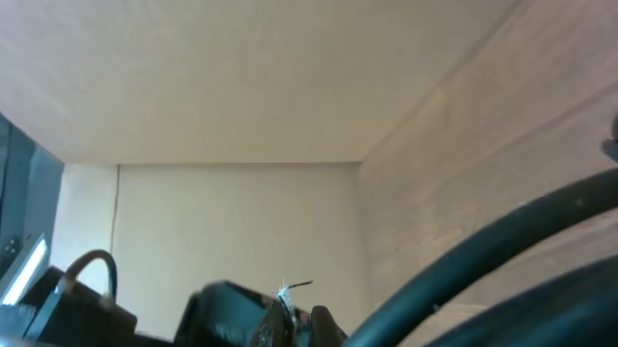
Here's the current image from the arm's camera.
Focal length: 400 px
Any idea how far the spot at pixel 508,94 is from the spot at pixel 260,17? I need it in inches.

13.6

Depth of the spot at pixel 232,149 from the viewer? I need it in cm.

92.6

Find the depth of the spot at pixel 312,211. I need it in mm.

1107

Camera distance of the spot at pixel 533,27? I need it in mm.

492

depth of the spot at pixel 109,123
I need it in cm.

75.0

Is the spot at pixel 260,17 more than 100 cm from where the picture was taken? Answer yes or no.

no

